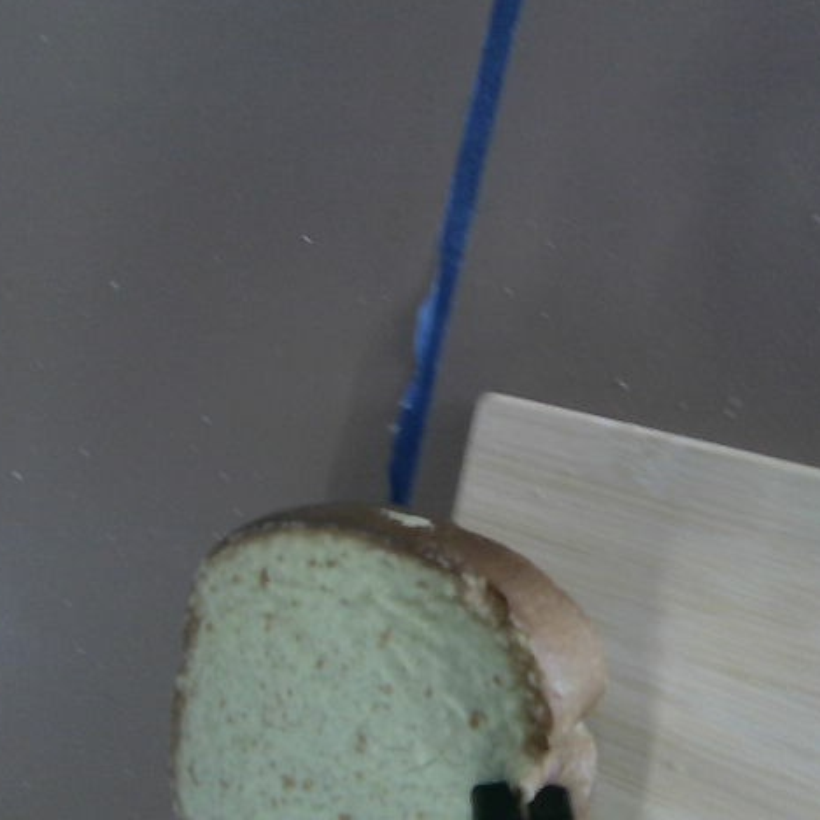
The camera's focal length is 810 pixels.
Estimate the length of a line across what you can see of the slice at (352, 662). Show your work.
Actual span ~ 8.8 cm
Edges: (184, 662), (603, 662)
Apparent span = 603 - 184 = 419 px
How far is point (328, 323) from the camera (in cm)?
25.7
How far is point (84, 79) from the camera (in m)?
0.31
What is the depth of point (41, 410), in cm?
31.0
